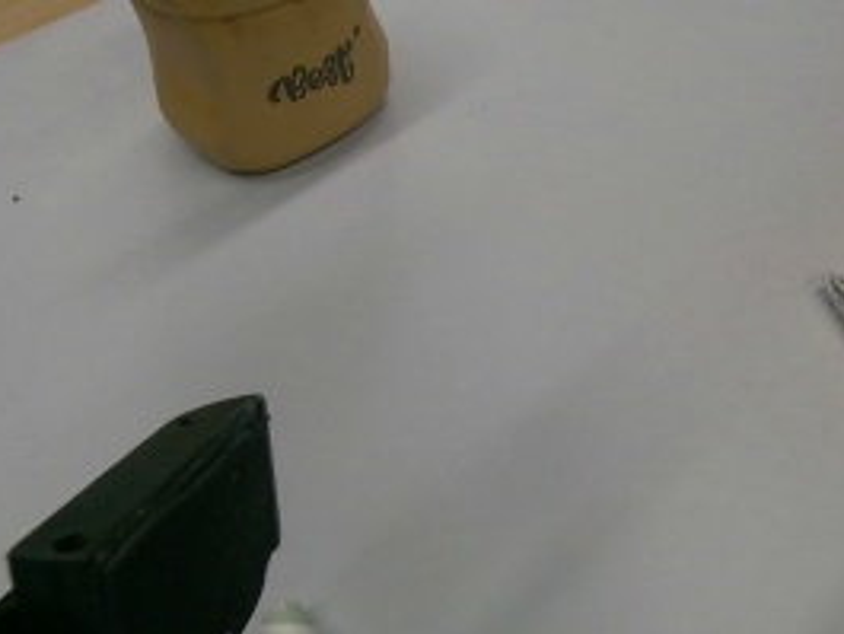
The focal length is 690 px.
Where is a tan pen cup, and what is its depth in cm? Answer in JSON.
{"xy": [272, 68], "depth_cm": 22.3}
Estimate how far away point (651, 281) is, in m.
0.229
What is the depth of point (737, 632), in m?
0.173
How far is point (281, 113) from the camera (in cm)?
23.6
